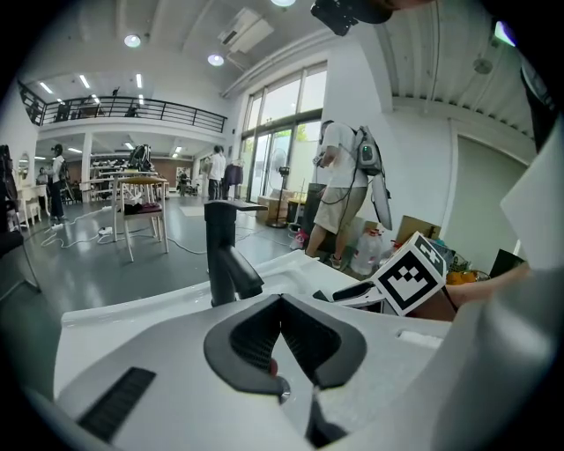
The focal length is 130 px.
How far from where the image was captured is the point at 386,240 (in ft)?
5.79

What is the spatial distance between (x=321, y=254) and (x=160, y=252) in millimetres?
1809

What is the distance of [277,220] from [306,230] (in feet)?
3.17

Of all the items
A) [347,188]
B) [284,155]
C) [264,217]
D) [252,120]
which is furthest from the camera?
[252,120]

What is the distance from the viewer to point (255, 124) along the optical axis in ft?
12.66

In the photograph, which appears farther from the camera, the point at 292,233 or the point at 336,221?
the point at 292,233

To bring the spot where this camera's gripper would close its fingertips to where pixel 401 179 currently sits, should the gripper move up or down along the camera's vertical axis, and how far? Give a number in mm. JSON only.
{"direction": "up", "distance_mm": 738}

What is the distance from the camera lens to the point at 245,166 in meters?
4.32

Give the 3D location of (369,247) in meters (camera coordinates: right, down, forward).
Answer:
(1.033, 0.260, 1.385)

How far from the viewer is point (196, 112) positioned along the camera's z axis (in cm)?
350.1

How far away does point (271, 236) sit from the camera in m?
1.99

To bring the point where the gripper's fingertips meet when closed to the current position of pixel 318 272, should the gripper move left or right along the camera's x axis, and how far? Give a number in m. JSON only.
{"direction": "right", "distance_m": 0.102}

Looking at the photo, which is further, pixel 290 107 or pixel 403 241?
pixel 290 107

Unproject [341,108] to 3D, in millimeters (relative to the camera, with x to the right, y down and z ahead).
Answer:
(1092, -2126, 1835)

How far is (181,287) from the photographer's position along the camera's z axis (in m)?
0.73

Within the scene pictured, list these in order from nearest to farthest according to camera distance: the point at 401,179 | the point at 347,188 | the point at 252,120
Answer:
the point at 347,188 → the point at 401,179 → the point at 252,120

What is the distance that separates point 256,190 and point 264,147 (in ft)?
4.47

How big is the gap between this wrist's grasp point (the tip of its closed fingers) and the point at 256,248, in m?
1.48

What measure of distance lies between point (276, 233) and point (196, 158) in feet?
18.20

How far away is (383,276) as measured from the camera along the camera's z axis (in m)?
0.14

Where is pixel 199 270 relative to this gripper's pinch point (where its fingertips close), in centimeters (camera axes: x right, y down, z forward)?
(-65.2, 30.4, 82.1)

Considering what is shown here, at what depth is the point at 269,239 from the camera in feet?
6.21

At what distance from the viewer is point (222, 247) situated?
0.16 metres

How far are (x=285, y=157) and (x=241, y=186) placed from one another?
2068 mm

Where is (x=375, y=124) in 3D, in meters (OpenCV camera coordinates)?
(1.510, -1.620, 1.558)

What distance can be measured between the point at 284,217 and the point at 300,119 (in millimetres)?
2388

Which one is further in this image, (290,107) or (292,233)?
(290,107)
